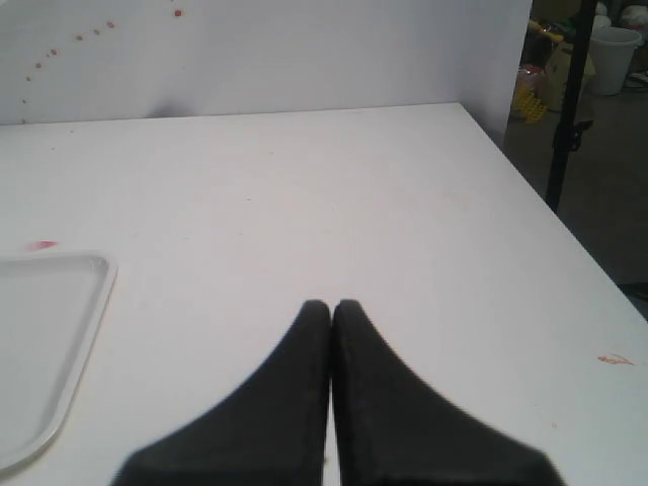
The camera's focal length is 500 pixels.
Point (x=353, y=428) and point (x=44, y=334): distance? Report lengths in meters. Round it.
0.38 m.
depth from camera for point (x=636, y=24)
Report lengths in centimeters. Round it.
310 cm.
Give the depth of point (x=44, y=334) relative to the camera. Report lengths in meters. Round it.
0.38 m.
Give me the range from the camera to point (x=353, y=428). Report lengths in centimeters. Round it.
7 cm.
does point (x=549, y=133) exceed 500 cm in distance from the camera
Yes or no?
No.
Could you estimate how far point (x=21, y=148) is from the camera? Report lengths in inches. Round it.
25 in.
